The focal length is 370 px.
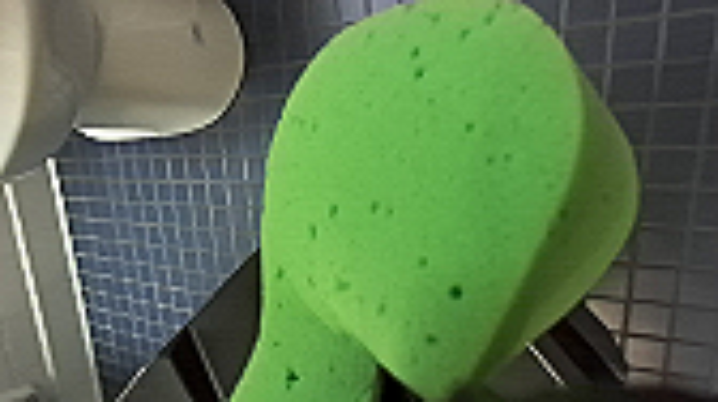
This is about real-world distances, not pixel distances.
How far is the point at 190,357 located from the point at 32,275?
0.75 metres

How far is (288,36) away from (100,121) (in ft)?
1.09

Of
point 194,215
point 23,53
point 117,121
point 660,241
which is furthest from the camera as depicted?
point 194,215

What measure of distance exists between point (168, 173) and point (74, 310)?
0.59m

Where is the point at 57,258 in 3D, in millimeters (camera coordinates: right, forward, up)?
(-797, 1015, -149)

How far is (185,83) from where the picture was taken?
612mm

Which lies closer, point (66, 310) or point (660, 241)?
point (660, 241)

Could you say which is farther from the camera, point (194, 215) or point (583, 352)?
point (194, 215)

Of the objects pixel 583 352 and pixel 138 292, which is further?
pixel 138 292

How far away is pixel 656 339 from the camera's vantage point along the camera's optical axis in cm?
51.4

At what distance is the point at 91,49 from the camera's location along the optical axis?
450mm

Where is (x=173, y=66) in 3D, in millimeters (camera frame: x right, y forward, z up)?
(-273, 578, 215)

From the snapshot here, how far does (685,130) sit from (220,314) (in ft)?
2.08

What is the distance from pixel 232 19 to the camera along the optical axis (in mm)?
650

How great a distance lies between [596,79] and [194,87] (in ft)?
1.97

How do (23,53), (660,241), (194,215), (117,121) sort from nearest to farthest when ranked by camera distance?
1. (23,53)
2. (660,241)
3. (117,121)
4. (194,215)

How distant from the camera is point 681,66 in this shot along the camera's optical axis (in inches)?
17.38

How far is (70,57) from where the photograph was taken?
39.6cm

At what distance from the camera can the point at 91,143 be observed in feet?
2.95

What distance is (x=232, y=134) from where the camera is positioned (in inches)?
28.24

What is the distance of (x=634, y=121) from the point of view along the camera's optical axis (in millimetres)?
473

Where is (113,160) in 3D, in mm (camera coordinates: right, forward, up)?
(-557, 879, 104)

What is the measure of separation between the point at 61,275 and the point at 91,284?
0.288ft
